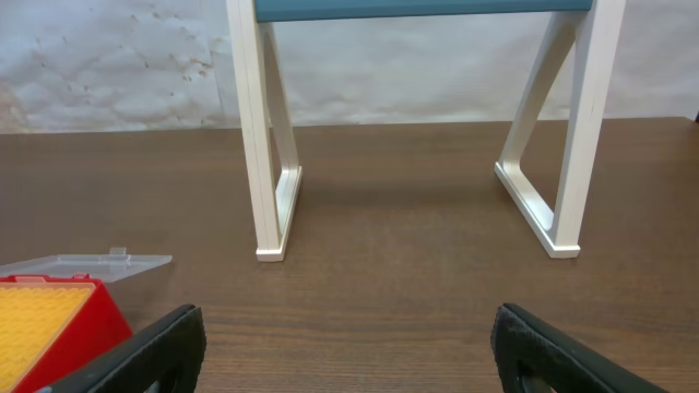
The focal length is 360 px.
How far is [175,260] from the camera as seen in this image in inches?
14.31

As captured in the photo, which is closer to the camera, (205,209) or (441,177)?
(205,209)

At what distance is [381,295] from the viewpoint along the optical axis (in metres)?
0.32

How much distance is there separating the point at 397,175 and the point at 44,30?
589 mm

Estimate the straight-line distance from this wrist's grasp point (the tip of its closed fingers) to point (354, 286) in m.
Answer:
0.23

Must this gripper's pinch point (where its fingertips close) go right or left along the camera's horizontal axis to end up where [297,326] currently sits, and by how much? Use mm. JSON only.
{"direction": "left", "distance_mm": 41}

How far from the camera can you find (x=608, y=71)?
27.6cm

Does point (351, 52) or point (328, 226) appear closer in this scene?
point (328, 226)

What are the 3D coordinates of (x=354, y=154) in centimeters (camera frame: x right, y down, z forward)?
(1.0, -6.7, 53.1)

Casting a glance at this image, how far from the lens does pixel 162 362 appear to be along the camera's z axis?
7.6cm

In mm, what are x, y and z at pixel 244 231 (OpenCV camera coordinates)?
(-114, 36, 396)

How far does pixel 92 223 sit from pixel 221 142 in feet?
0.73

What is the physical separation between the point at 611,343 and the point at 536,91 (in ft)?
0.77

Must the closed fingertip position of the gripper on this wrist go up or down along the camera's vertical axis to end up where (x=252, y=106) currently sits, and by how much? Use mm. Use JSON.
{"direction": "up", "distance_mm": 109}

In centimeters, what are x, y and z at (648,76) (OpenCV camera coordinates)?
(48.4, -19.8, 57.2)

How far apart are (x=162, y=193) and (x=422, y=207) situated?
13.06 inches

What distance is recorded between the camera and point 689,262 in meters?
0.33

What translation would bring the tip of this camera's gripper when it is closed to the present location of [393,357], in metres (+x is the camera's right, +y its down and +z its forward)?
(0.035, 0.089, 0.171)

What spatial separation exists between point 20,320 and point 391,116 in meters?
0.53

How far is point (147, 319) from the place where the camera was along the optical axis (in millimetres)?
307

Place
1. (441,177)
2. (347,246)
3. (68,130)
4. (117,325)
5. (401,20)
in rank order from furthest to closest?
(68,130) > (401,20) > (441,177) > (347,246) > (117,325)

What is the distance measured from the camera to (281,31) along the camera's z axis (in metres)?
0.55

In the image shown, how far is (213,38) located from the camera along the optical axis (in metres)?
0.55

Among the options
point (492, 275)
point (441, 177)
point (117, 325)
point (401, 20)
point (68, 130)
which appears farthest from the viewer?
point (68, 130)

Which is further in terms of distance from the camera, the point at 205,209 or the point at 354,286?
the point at 205,209

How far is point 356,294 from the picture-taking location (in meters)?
0.32

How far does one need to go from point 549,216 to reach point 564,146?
0.21 metres
